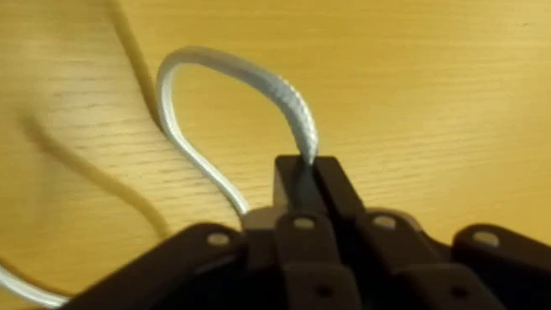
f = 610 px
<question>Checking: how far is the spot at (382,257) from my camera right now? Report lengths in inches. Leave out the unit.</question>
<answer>4.8</answer>
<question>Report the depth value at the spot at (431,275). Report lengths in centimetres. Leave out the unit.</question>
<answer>10.8</answer>
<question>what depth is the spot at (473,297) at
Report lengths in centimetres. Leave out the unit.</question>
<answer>10.3</answer>
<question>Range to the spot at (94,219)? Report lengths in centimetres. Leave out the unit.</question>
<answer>27.2</answer>
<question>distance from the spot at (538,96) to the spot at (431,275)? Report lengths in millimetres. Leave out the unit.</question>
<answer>347</answer>
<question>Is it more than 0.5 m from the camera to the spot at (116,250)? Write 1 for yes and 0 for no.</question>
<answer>0</answer>
